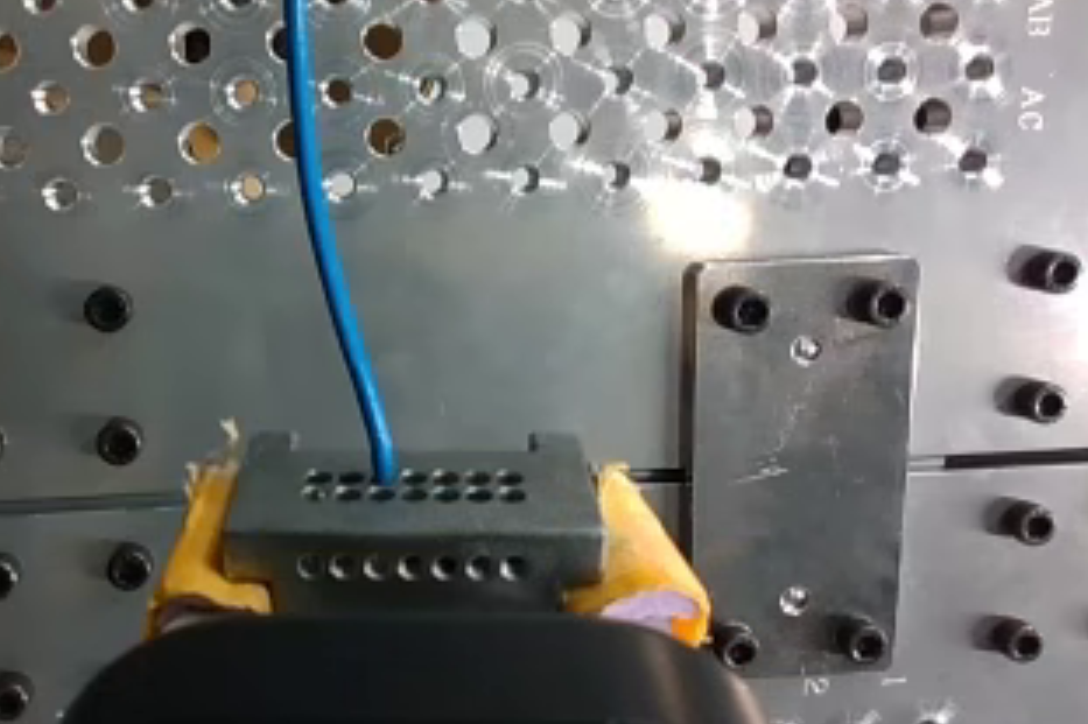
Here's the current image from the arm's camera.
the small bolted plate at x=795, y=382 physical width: 2.0 inches
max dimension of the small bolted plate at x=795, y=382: 3.9 inches
